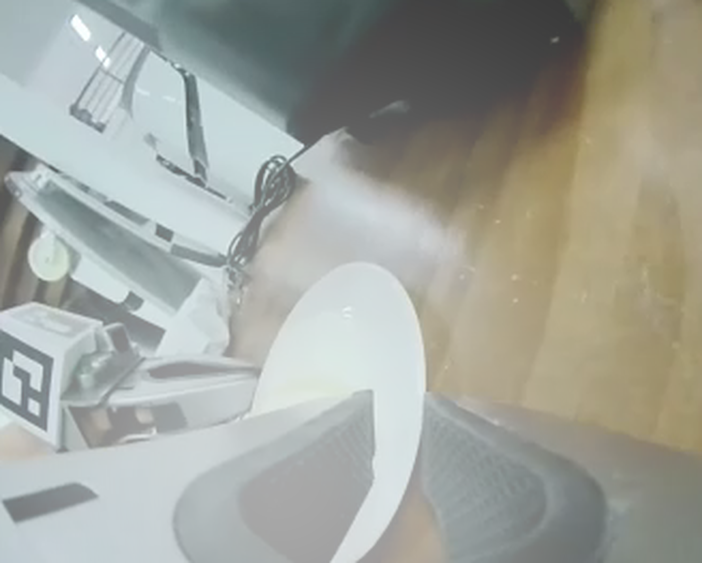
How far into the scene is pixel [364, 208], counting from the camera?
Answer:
23.2 cm.
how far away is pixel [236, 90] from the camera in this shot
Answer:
33.3 cm.
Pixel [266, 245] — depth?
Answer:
43.7 cm.
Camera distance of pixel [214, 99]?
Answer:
127.2 cm.
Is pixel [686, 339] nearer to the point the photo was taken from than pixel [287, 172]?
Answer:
Yes.
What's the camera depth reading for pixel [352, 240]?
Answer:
22.9 cm.
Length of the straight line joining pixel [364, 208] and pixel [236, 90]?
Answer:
24.4 cm.
